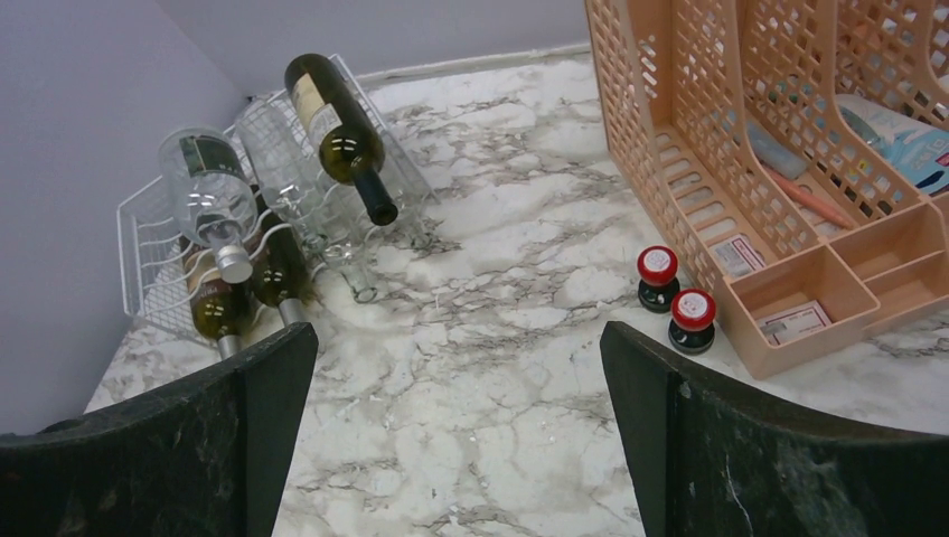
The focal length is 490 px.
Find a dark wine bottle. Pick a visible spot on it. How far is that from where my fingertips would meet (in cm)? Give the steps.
Where the fingertips would meet: at (460, 333), depth: about 14.9 cm
Dark wine bottle: at (340, 133), depth: about 52.7 cm
Forward = object depth - fingertip depth = 52.7 - 14.9 = 37.8 cm
Right of the fingertips: about -14.3 cm
Down from the fingertips: about -16.9 cm
Distance = sqrt(forward^2 + right^2 + down^2) = sqrt(37.8^2 + (-14.3)^2 + (-16.9)^2) = 43.8 cm
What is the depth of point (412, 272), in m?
0.627
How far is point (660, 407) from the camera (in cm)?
10.3
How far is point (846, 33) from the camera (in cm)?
45.5
